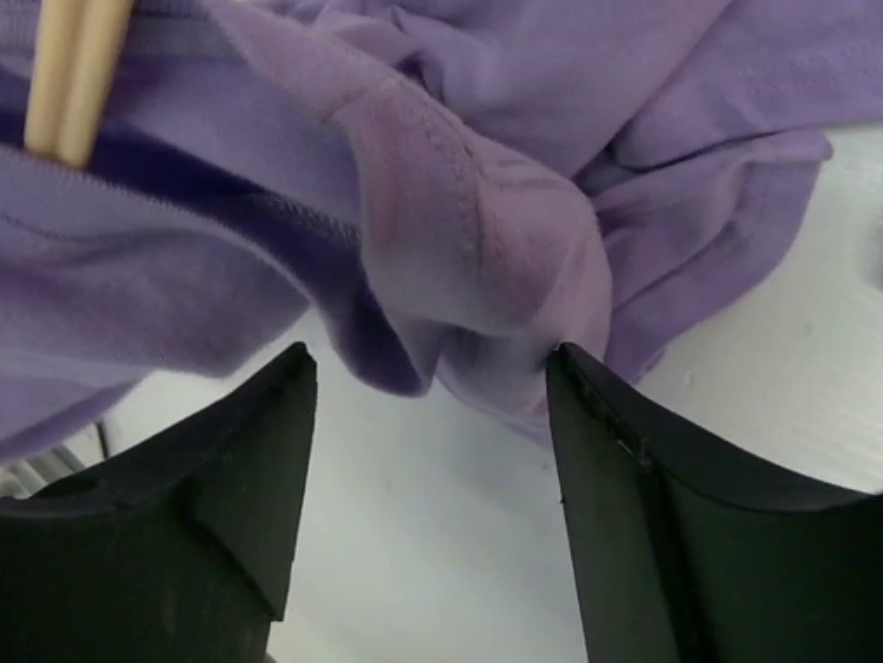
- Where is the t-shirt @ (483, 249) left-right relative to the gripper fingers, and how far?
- 0.9 cm right
